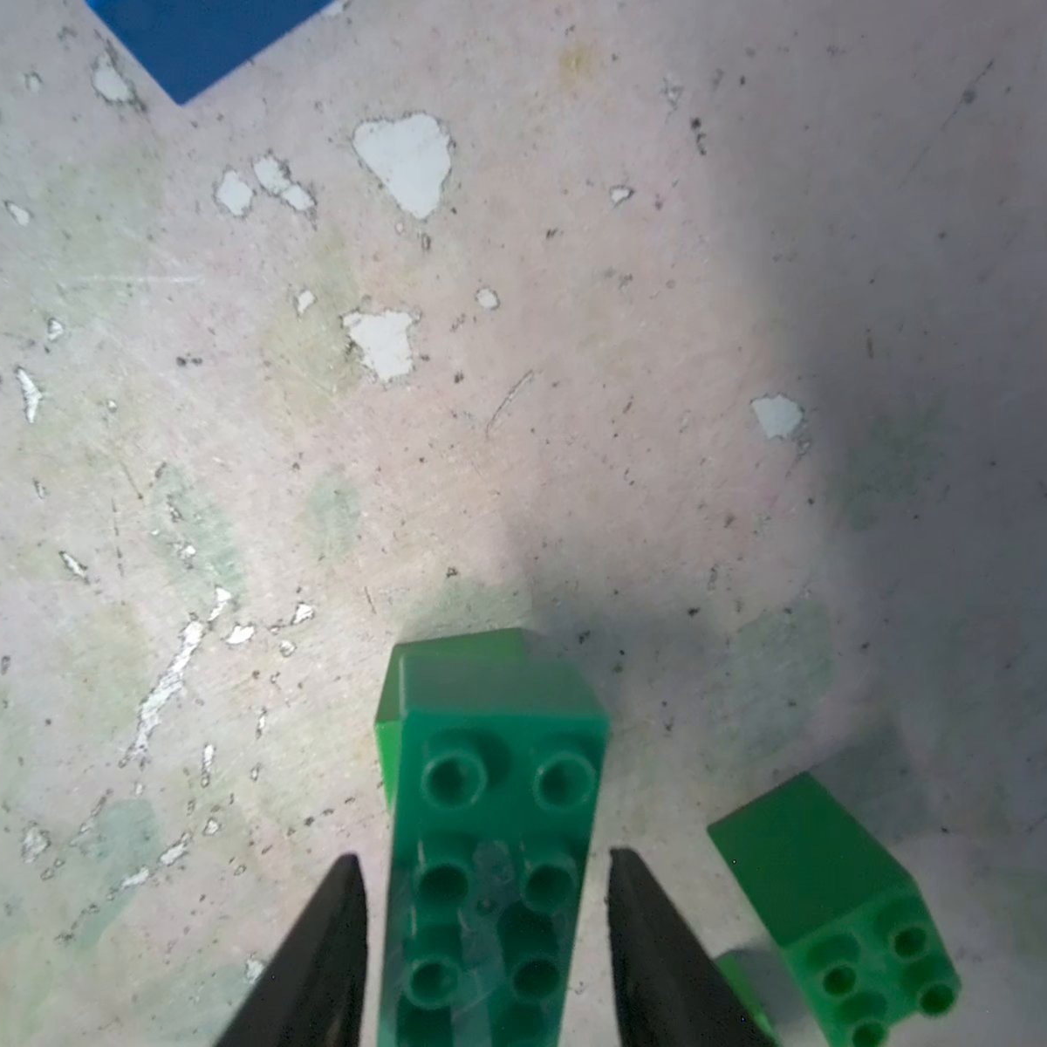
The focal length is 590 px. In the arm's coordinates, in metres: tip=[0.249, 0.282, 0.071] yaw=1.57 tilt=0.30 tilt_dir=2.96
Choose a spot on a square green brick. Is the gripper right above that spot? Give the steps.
Square green brick: at (831, 899)
Where the gripper would land: (475, 876)
Gap right in the picture ≈ 0.080 m
Gap up in the picture ≈ -0.028 m
Picture right, in the arm's axes = (cos(yaw), sin(yaw)) = (cos(1.57), sin(1.57)) = (0.001, 1.000)
Picture up, in the arm's axes = (-sin(yaw), cos(yaw)) = (-1.000, 0.001)
Move = gap right * picture right + gap up * picture up = 0.080 * (0.001, 1.000) + (-0.028) * (-1.000, 0.001) = (0.028, 0.080) m
Target = tip + move = (0.249, 0.282) + (0.028, 0.080) = (0.277, 0.362) m
Length of the move = sqrt(0.028^2 + 0.080^2) = 0.085 m
Lined up (within 0.02 m)? 0.085 >= 0.02, so no
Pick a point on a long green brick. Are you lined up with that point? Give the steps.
Long green brick: at (493, 755)
Where the gripper would land: (475, 876)
Gap right in the picture ≈ 0.001 m
Gap up in the picture ≈ 0.026 m
Picture right, in the arm's axes = (cos(yaw), sin(yaw)) = (cos(1.57), sin(1.57)) = (0.001, 1.000)
Picture up, in the arm's axes = (-sin(yaw), cos(yaw)) = (-1.000, 0.001)
Move = gap right * picture right + gap up * picture up = 0.001 * (0.001, 1.000) + 0.026 * (-1.000, 0.001) = (-0.026, 0.001) m
Target = tip + move = (0.249, 0.282) + (-0.026, 0.001) = (0.223, 0.283) m
Length of the move = sqrt((-0.026)^2 + 0.001^2) = 0.026 m
Lined up (within 0.02 m)? 0.026 >= 0.02, so no
